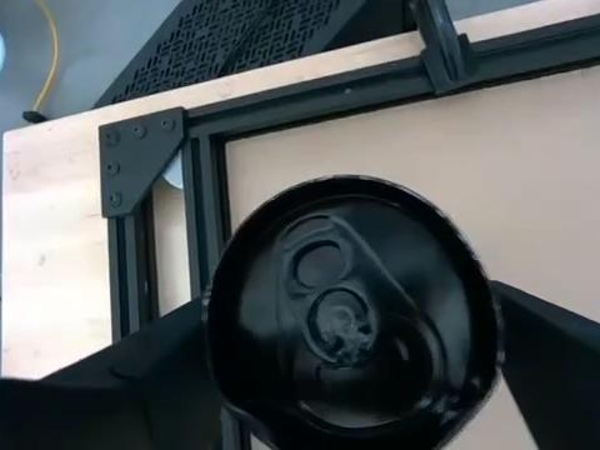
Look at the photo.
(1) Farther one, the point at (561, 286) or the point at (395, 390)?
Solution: The point at (561, 286).
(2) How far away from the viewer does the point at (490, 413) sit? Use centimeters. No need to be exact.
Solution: Roughly 22 centimetres.
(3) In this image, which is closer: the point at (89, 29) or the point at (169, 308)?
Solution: The point at (169, 308).
